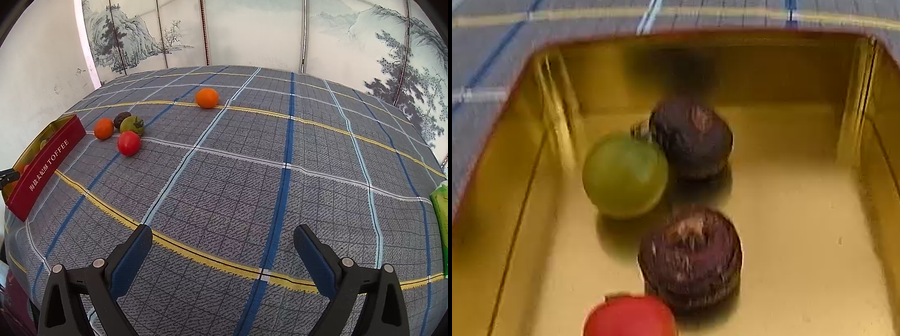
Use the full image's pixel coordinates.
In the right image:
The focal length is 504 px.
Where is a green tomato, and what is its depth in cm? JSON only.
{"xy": [625, 174], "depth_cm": 19.9}
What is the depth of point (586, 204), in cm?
22.9
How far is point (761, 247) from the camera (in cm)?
20.0
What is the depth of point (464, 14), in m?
0.401
